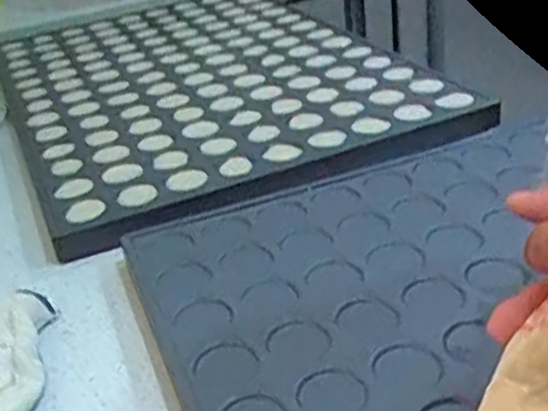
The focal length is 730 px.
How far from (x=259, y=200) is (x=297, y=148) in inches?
3.16

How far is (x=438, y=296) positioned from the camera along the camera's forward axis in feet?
1.386

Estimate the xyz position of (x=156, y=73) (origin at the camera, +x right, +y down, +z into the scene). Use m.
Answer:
(-0.125, -0.140, 0.775)

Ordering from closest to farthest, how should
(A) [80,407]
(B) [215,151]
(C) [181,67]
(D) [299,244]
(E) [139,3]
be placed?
(A) [80,407] → (D) [299,244] → (B) [215,151] → (C) [181,67] → (E) [139,3]

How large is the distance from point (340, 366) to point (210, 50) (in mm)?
530

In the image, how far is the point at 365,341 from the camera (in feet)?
1.293

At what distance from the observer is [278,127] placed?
0.633m

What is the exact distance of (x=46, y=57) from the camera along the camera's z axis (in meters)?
0.862

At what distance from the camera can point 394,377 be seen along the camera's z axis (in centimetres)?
37.0

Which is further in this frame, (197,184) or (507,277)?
(197,184)

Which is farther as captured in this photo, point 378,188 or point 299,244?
point 378,188

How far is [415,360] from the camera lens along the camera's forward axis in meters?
0.380

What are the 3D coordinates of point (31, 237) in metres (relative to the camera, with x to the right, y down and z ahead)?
(-0.192, 0.026, 0.573)

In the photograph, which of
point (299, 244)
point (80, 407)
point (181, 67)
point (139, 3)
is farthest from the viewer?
point (139, 3)

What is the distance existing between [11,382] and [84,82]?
0.416m

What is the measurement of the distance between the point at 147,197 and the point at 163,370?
0.172 m

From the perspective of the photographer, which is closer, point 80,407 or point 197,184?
point 80,407

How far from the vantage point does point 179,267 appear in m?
0.475

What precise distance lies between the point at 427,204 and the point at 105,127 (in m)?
0.316

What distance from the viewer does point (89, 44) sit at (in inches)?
34.40

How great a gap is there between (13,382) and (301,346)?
16.5cm

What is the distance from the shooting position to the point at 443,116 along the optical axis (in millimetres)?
618

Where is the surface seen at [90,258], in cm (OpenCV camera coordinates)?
(-13.5, 3.9, 53.4)
